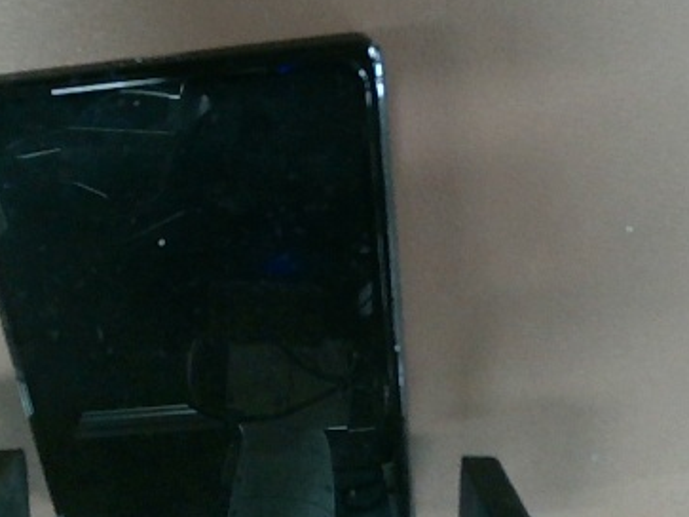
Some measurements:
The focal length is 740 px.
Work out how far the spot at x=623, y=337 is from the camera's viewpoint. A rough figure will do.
15 cm.
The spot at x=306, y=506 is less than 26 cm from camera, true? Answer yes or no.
Yes.
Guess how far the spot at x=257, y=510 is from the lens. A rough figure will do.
15 cm.
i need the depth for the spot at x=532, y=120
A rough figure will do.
13 cm.
